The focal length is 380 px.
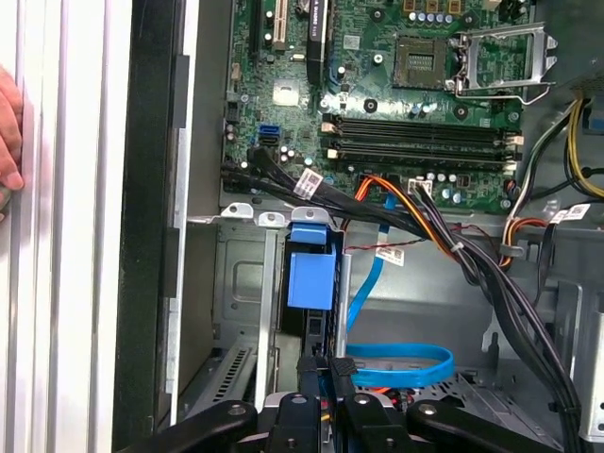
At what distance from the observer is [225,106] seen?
1.005 ft

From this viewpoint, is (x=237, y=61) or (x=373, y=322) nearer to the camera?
(x=237, y=61)

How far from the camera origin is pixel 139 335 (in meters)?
0.16

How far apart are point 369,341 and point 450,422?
0.24 metres

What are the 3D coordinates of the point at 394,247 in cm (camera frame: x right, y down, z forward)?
(6.9, 1.2, 27.3)

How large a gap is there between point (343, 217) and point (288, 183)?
0.146ft

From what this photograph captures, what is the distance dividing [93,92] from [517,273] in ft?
1.28

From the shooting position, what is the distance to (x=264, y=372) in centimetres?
18.4

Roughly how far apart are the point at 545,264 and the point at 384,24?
8.84 inches

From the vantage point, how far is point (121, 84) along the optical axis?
1.102ft

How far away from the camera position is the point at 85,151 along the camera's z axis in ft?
1.12

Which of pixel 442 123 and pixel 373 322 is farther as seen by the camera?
pixel 373 322

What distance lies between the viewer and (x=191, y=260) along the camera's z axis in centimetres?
25.7

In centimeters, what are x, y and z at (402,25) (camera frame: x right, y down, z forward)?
(8.5, -17.0, 30.9)

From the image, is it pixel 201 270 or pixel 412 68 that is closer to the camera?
pixel 201 270

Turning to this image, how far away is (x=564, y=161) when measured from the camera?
28.9cm

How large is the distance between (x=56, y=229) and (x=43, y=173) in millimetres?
53

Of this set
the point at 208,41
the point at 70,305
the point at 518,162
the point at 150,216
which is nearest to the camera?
the point at 150,216

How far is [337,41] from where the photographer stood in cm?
31.1

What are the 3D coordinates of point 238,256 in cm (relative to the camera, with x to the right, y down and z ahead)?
(-5.5, 2.3, 33.4)

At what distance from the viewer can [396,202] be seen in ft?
0.92

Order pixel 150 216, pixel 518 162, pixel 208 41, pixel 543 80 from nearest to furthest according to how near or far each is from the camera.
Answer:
pixel 150 216
pixel 208 41
pixel 543 80
pixel 518 162

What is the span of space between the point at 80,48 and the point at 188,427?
1.194ft
